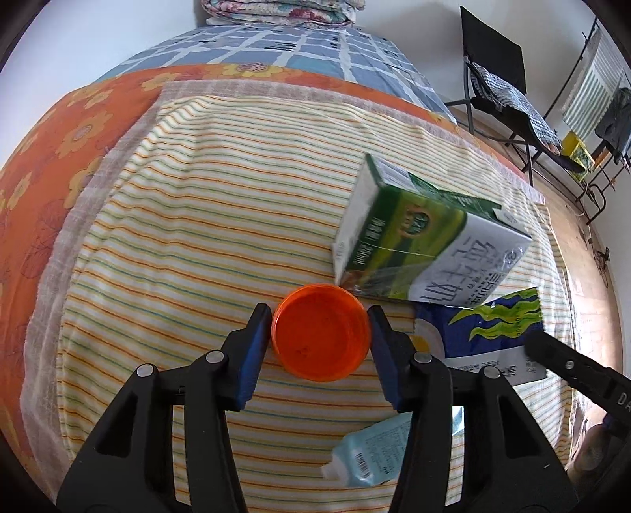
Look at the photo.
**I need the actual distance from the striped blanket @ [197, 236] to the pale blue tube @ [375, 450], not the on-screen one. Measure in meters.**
0.158 m

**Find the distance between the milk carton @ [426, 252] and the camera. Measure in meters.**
0.107 m

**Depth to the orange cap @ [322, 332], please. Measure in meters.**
0.113 m

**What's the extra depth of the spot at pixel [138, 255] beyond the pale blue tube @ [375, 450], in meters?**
0.032 m

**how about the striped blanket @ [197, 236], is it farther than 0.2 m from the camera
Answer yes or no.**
no

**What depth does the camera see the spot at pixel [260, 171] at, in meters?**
0.172 m

